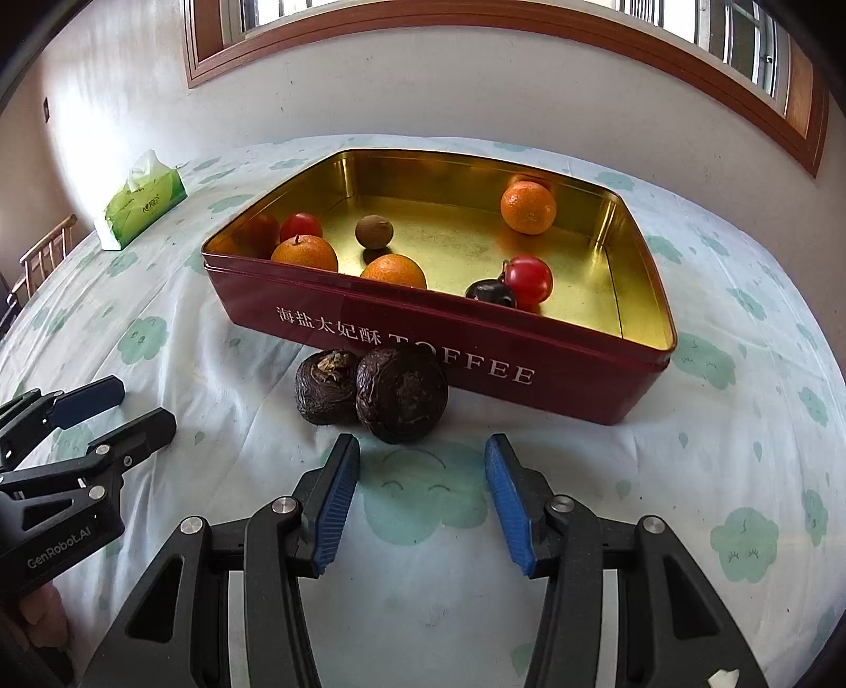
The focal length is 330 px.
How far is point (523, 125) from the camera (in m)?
0.46
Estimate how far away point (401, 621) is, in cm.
8.5
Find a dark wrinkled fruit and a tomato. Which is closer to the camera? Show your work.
Dark wrinkled fruit: pixel (401, 400), depth ~ 11.5 cm
Tomato: pixel (527, 275), depth ~ 16.4 cm
Comparison: 11.5 < 16.4
Answer: dark wrinkled fruit
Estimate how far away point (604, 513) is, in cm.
10.6
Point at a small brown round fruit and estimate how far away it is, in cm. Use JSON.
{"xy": [374, 233], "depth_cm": 20.2}
